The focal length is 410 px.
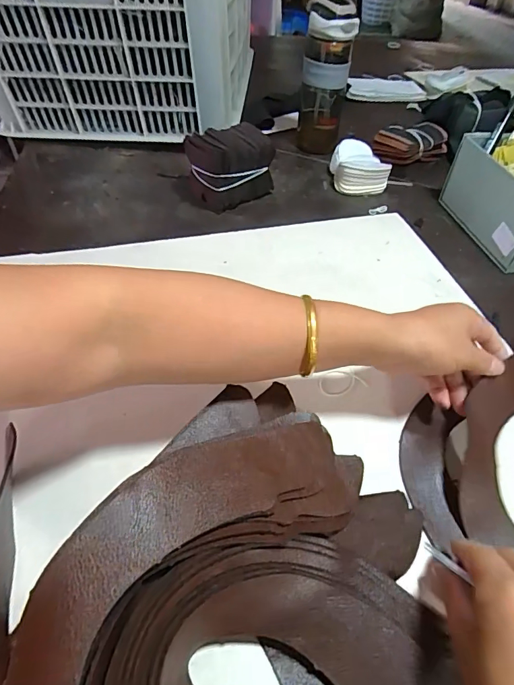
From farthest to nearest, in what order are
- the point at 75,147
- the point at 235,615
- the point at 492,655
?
the point at 75,147
the point at 235,615
the point at 492,655

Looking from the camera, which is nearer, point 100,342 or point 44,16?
point 100,342

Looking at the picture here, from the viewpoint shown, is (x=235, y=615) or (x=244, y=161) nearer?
(x=235, y=615)

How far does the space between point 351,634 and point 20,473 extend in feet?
0.901

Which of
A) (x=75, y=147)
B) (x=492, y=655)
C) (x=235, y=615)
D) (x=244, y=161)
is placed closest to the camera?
(x=492, y=655)

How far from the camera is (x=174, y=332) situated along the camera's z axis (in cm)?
26.8

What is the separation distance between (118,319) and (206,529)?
0.442ft

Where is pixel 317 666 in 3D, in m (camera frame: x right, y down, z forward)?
(0.038, 0.197, 0.259)

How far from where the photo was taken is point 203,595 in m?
0.248

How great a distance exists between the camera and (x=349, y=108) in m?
0.944

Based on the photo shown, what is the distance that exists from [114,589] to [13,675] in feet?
0.195

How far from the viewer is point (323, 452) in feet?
1.065

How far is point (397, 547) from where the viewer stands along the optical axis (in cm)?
30.6

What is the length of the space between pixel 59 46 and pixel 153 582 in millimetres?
739

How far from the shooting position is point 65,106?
693 mm

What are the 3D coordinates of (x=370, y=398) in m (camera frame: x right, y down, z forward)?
(0.111, 0.054, 0.396)

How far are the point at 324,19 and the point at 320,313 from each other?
1.866 feet

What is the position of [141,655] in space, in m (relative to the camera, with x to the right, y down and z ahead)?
(-0.057, 0.158, 0.222)

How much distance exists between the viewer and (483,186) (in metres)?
0.590

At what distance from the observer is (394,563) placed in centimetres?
30.1

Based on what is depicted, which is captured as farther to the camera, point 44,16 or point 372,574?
point 44,16

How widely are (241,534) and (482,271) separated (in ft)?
1.593

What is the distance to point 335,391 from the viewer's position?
1.319ft
